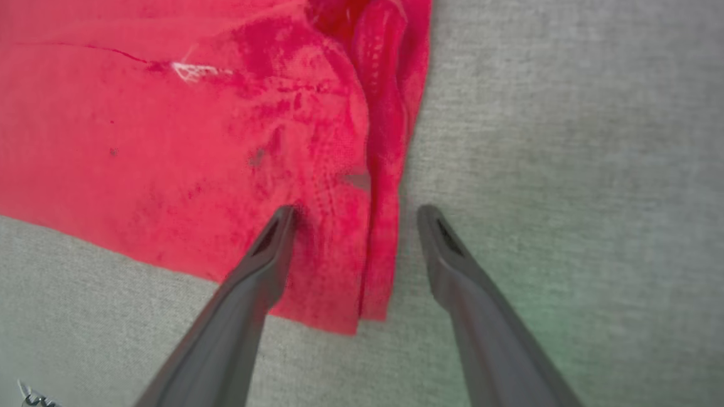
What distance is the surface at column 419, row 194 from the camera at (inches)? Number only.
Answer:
3.9
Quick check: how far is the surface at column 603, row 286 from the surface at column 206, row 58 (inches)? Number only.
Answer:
6.0
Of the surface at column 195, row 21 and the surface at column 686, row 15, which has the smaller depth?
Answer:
surface at column 686, row 15
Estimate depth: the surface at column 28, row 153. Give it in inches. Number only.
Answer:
5.3
